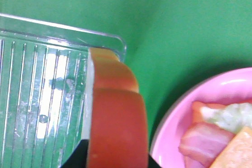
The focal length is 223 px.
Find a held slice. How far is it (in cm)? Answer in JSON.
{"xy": [117, 146], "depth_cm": 7.0}
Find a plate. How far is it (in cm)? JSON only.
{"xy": [163, 141], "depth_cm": 24.5}
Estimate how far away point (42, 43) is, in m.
0.229
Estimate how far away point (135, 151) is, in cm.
7.2
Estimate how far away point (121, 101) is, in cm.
7.8
